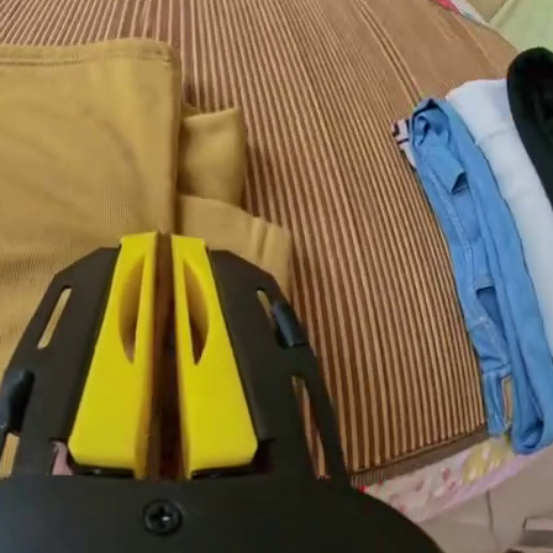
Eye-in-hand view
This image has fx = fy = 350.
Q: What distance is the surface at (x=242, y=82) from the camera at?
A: 37.0 centimeters.
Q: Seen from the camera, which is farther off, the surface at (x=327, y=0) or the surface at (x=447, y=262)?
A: The surface at (x=327, y=0).
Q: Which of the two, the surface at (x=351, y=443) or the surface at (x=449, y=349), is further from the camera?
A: The surface at (x=449, y=349).
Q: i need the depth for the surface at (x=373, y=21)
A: 59.0 centimeters.
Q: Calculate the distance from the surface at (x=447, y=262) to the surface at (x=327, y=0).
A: 54.0 centimeters.
